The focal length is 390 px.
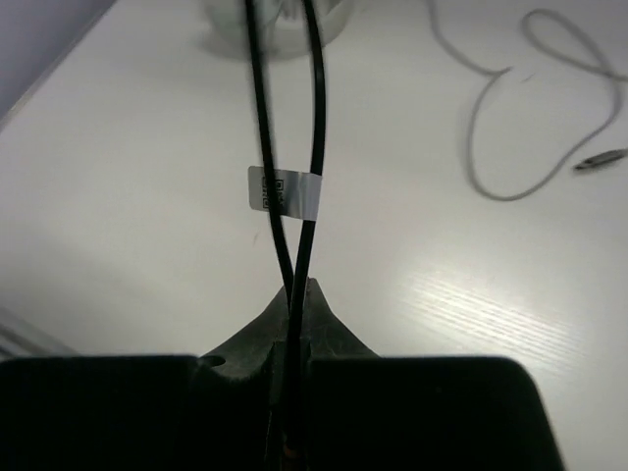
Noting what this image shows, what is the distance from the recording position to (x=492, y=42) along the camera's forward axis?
0.500 meters

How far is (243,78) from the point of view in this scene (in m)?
0.527

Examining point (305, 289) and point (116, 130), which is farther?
point (116, 130)

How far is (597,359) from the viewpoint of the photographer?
1.110ft

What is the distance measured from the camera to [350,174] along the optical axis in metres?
0.446

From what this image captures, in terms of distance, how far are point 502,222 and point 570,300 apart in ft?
0.317

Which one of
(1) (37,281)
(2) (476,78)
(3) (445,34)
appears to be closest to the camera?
(1) (37,281)

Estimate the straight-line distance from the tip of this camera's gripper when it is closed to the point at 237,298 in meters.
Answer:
0.268

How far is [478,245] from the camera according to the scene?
39.4cm

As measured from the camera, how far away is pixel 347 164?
45.2cm

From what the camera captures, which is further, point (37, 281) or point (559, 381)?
point (37, 281)

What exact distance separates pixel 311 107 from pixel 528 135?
0.847 ft

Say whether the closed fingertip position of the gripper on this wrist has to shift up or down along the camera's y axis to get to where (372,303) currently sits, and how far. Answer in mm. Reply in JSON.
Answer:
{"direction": "down", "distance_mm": 45}

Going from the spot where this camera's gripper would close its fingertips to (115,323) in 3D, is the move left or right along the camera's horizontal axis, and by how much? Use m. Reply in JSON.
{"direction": "left", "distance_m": 0.207}

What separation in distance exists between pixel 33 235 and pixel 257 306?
11.80 inches

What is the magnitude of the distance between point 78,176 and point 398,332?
0.437 metres

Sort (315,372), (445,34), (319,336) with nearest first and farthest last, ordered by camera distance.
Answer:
1. (315,372)
2. (319,336)
3. (445,34)

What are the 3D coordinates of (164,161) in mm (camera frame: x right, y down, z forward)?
(-191, -97, 486)

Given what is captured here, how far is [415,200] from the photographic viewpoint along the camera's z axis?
1.386ft

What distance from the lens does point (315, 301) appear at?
4.64 inches

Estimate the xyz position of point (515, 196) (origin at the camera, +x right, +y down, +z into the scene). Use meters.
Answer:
(0.212, -0.044, 0.409)

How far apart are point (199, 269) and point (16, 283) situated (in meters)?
0.221

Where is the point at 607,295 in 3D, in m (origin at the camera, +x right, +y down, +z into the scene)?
(0.273, 0.054, 0.358)

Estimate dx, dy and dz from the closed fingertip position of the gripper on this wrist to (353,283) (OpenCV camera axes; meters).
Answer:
(0.043, 0.026, 0.245)

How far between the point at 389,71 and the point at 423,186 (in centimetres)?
17.8

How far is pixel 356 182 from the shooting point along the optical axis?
441 millimetres

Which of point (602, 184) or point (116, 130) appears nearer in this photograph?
point (602, 184)
